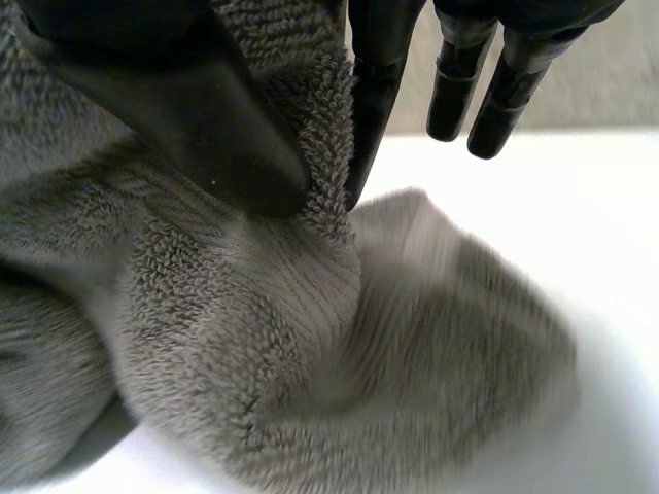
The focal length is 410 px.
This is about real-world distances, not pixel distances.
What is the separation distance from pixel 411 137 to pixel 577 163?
0.275 metres

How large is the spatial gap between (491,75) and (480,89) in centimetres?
2.4

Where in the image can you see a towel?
[257,339]

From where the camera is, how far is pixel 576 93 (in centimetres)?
55.2

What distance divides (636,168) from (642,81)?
159mm

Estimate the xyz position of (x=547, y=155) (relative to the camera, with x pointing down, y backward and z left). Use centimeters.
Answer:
(-10.7, -49.3, -27.0)

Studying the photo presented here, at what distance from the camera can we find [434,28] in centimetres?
62.1

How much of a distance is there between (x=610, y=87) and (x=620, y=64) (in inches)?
1.13

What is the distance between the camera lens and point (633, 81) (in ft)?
1.683

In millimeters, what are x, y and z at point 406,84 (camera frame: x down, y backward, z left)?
(-267, -679, -135)

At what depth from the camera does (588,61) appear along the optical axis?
0.531m

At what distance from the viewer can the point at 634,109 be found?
523 millimetres

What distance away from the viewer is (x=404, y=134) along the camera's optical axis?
2.348ft

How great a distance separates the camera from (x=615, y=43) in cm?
50.8

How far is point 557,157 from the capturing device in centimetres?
48.4
